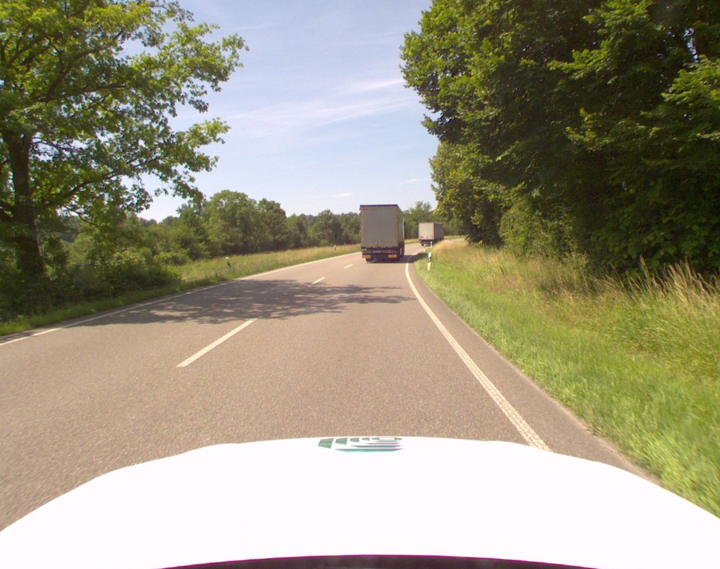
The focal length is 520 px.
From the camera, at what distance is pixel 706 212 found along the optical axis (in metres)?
9.48

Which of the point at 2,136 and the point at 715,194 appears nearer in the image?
the point at 715,194

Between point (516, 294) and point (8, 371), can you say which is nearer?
point (8, 371)

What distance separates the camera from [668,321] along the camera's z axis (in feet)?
23.1

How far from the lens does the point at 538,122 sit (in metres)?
11.4

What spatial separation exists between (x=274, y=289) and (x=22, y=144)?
332 inches

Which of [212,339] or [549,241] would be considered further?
[549,241]

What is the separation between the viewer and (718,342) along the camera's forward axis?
20.7ft

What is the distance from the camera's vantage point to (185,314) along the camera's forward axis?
11.4 metres

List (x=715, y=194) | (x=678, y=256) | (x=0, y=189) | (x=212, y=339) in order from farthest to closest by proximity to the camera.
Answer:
(x=0, y=189) > (x=678, y=256) > (x=715, y=194) > (x=212, y=339)

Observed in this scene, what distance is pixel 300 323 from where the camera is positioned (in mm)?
9872

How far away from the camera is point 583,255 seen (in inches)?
661

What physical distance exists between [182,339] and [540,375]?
5481 mm

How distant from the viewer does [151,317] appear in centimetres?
1117

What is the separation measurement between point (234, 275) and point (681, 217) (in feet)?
59.8

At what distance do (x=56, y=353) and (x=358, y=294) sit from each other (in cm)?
881

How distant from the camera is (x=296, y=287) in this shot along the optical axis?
17812mm

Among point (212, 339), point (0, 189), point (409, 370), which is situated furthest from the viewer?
point (0, 189)

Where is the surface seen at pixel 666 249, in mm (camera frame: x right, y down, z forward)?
(5896, -690, 10018)

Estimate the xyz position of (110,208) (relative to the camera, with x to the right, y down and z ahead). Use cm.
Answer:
(-1035, -314, 2105)

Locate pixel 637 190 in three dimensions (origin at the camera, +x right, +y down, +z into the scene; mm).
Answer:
(6338, -2147, 11784)

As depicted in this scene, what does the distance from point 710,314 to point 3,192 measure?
1681 centimetres

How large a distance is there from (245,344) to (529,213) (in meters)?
16.5
